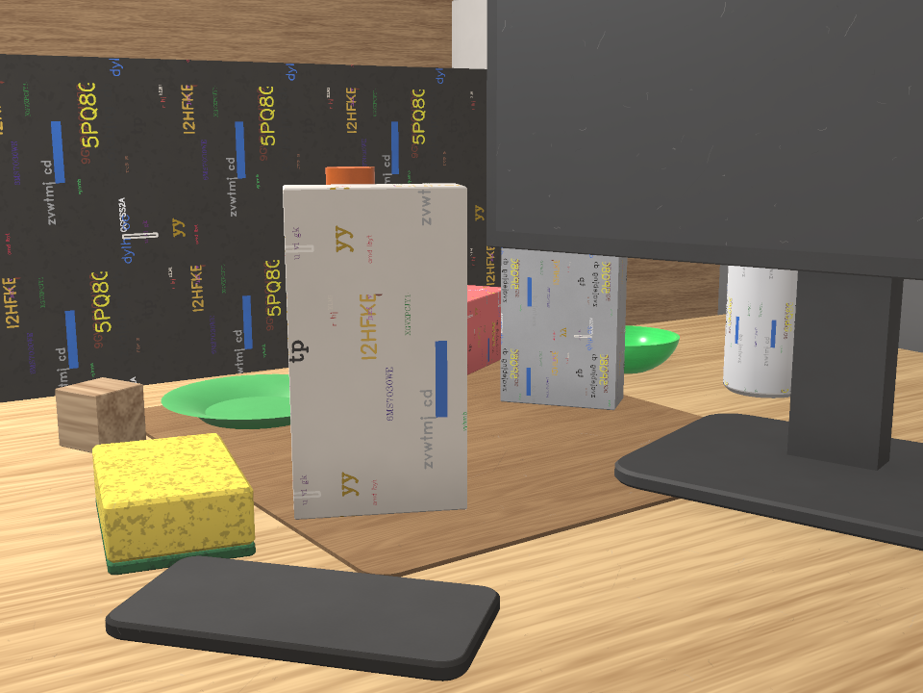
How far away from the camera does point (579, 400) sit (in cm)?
83.1

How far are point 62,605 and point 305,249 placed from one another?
0.686 ft

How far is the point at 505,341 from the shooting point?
0.841 meters

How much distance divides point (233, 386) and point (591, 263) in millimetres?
297

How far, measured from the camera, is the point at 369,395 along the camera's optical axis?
0.588m

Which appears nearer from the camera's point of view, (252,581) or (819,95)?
(252,581)

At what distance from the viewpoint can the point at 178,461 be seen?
1.928ft

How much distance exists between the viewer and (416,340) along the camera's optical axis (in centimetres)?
58.6

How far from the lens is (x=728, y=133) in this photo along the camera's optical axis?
0.658 m

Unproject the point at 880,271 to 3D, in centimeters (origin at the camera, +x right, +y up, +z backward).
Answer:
(23.8, 4.2, -61.7)

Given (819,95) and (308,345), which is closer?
(308,345)

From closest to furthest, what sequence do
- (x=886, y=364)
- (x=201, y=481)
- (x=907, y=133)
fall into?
(x=201, y=481)
(x=907, y=133)
(x=886, y=364)

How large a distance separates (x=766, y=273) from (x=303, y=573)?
49.0 centimetres

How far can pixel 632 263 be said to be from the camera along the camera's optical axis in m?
4.163

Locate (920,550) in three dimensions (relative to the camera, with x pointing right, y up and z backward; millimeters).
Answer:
(233, -103, -550)

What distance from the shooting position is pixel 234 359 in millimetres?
1254

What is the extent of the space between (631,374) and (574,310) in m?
0.159
